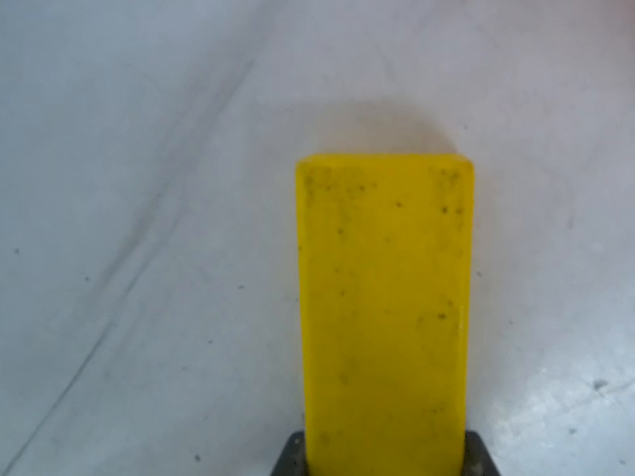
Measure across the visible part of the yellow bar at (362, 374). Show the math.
Real size ≈ 2.8 cm
Opposite edges: (304, 374), (464, 374)
Apparent size = 464 - 304 = 160 px
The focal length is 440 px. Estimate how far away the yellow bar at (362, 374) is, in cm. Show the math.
Depth = focal length × real size / apparent size = 440 × 2.8 / 160 = 7.7 cm
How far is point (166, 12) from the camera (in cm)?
7.8
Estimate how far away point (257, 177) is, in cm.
8.5
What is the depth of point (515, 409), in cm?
9.4
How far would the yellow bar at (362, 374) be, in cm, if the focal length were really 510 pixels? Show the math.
Depth = focal length × real size / apparent size = 510 × 2.8 / 160 = 8.9 cm
